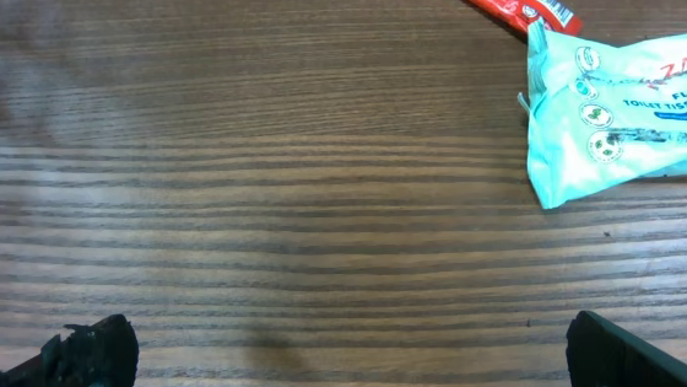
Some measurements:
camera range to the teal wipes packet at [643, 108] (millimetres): 167
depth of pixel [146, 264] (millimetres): 167
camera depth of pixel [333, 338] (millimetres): 163
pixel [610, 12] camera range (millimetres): 214
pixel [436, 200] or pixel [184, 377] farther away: pixel [436, 200]
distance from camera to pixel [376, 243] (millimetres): 174
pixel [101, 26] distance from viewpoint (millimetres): 195
